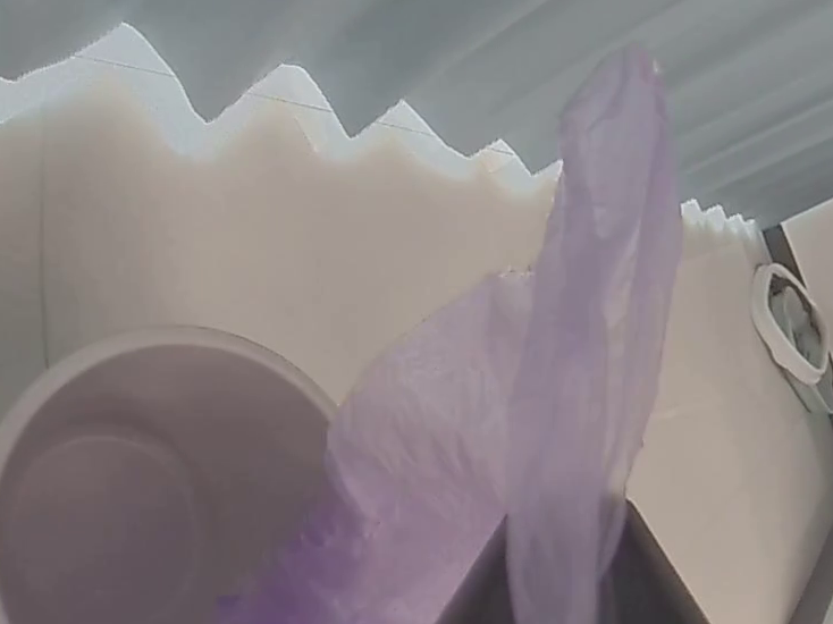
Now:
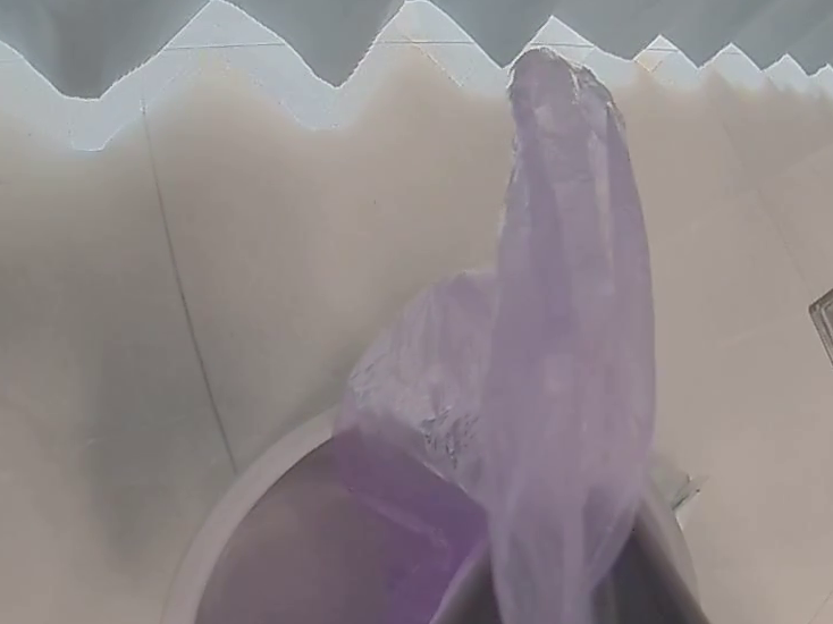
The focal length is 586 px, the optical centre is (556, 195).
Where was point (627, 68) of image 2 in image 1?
[466, 164]
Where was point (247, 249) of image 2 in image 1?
[103, 235]
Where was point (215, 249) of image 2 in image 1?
[76, 228]
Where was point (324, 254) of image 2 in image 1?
[164, 256]
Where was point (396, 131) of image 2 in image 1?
[250, 170]
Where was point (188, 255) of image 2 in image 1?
[54, 228]
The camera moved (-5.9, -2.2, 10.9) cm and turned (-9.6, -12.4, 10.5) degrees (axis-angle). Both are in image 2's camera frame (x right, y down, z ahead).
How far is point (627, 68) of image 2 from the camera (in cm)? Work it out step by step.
Match in image 1: (466, 164)
Lens distortion: small
Without the rotation = (466, 164) rotated by (9.6, 12.4, -10.5) degrees = (579, 70)
Disparity in x = 579 - 627 = -48 px
Pixels from centre = 579 - 556 = 23 px
Depth = (focal length * move right - pixels from centre * move ahead) / disparity = (586 * (-5.9) - 23 * 10.9) / (-48) = (-3457.4 - 250.7) / (-48) = -3708.1 / (-48) = 77.3 cm
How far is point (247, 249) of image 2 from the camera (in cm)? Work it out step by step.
Match in image 1: (103, 235)
Lens distortion: too large to triangulate
Depth: about 41.4 cm
